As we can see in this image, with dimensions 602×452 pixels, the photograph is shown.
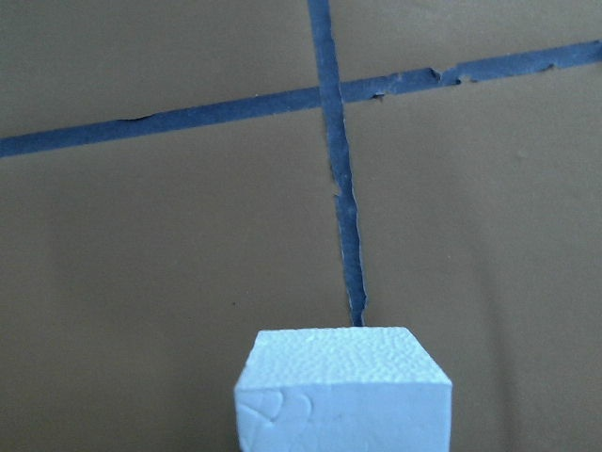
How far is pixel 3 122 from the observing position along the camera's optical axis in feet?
0.735

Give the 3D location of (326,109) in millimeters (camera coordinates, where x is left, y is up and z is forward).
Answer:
(-12, 54, 205)

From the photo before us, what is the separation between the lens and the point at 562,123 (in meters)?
0.194

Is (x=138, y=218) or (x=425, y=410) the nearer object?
(x=425, y=410)

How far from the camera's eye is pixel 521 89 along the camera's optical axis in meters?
0.196

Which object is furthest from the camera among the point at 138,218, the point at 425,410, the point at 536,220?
the point at 138,218

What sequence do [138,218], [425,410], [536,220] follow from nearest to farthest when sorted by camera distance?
[425,410], [536,220], [138,218]

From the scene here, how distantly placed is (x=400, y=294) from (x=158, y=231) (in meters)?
0.121

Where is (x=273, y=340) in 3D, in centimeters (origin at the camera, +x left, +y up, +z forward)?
(0.8, -3.2, 12.1)

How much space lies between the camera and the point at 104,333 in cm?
21.8

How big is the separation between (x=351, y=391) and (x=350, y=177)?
4.90 inches

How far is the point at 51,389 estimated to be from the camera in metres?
0.221

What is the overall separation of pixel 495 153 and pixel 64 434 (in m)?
0.251

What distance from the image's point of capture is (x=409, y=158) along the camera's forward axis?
0.660 feet

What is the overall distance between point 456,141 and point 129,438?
0.214 meters

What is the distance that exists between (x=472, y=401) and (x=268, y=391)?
140 millimetres

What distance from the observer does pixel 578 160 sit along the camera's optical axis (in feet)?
0.634

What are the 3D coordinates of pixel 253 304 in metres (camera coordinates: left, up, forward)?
(0.023, -0.038, 0.209)

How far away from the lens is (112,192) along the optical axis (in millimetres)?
217

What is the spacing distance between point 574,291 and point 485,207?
0.053m

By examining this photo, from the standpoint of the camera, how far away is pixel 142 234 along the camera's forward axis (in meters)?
0.216

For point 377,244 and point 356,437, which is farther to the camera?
point 377,244
